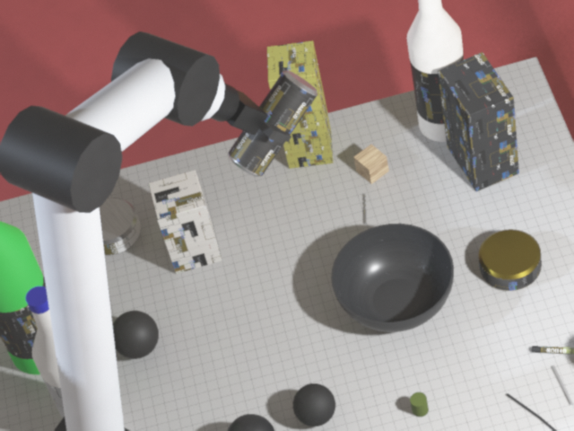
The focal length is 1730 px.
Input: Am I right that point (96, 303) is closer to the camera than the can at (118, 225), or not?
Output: yep
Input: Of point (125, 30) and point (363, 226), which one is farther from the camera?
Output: point (125, 30)
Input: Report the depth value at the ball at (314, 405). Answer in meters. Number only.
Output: 2.24
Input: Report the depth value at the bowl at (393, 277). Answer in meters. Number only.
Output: 2.40
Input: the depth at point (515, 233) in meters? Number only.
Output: 2.38
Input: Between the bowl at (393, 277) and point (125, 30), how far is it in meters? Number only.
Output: 1.43
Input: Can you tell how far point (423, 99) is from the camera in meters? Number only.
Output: 2.48
